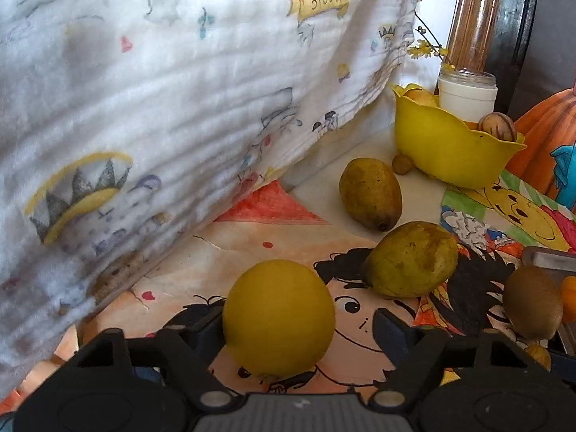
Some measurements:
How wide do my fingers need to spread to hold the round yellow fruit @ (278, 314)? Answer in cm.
Something like 4.8 centimetres.
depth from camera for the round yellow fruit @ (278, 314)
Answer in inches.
4.4 inches.
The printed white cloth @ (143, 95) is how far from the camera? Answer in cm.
Estimated at 7.1 centimetres.
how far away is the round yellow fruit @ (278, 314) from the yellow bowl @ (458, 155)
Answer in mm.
Straight line: 311 millimetres.
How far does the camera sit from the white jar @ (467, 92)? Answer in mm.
286 millimetres from the camera.
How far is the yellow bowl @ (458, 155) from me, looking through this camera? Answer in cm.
31.2 centimetres from the camera.
